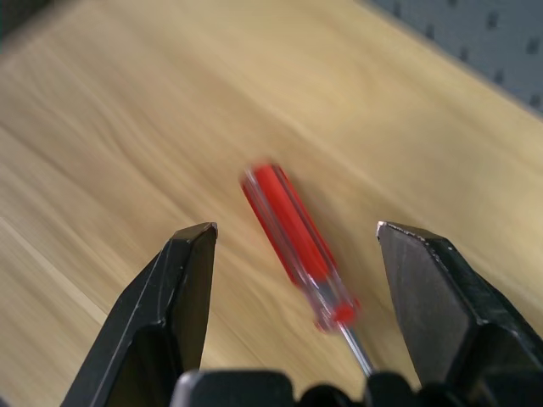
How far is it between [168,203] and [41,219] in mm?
68

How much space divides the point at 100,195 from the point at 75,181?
0.057ft

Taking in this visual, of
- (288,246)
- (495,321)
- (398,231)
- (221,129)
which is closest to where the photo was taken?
(495,321)

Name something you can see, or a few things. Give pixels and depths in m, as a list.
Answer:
- screwdriver [297, 242]: 0.152 m

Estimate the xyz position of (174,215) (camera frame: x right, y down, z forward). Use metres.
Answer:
(-0.052, 0.006, 0.180)

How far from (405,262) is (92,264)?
153mm

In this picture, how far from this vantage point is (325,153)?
0.196 metres

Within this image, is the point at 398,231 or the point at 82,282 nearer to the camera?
the point at 398,231

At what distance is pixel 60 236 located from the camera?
0.575 ft

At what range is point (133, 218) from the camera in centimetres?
17.9

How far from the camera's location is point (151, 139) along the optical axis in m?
0.195

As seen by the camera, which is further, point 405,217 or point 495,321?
point 405,217

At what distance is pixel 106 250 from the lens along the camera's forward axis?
173 mm

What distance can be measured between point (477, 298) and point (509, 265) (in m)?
0.135

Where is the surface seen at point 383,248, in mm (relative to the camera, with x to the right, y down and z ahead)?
(35, 13, 104)

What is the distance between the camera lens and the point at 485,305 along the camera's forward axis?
63 mm

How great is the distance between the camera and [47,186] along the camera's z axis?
0.184 meters

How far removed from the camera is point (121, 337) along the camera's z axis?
60 mm
